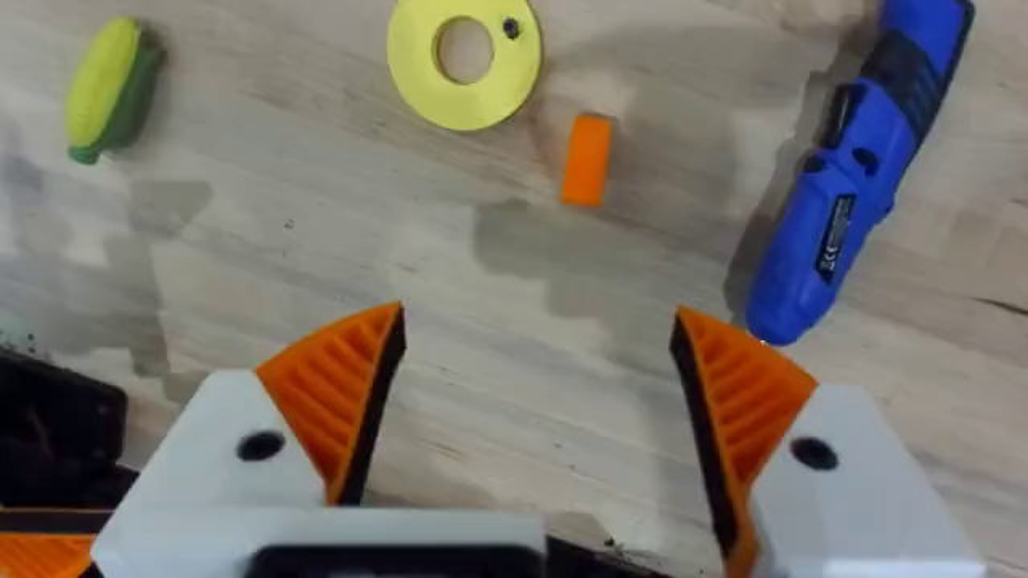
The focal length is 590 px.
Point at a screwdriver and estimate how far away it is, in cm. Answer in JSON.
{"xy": [847, 185], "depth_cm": 31.7}
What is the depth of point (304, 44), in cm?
35.8
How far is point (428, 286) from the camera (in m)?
0.40
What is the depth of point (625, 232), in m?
0.38
